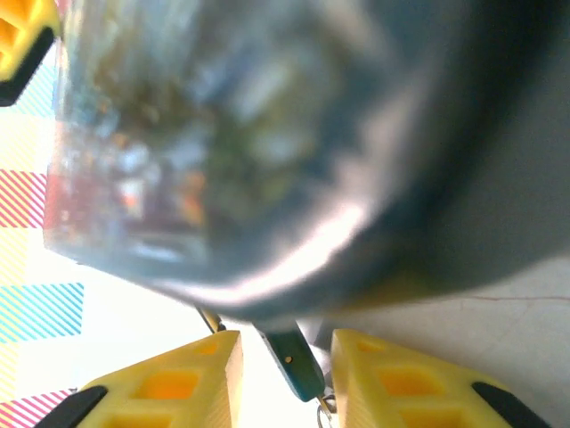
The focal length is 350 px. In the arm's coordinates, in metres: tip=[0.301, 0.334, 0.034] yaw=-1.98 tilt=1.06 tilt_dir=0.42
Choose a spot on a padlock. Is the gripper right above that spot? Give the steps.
Padlock: pixel (293, 366)
Going straight down, the gripper lands at: (286, 347)
Gap right in the image ≈ -0.002 m
Gap up in the image ≈ -0.005 m
Image right, in the arm's axes = (cos(yaw), sin(yaw)) = (cos(-1.98), sin(-1.98)) = (-0.398, -0.917)
Image up, in the arm's axes = (-sin(yaw), cos(yaw)) = (0.917, -0.398)
Move = gap right · image right + gap up · image up = -0.002 · (-0.398, -0.917) + (-0.005) · (0.917, -0.398) = (-0.004, 0.004) m
Target = tip + move = (0.301, 0.334) + (-0.004, 0.004) = (0.297, 0.338) m
Distance to move = √((-0.004)² + 0.004²) = 0.006 m
Lined up (within 0.02 m)? 0.006 < 0.02, so yes
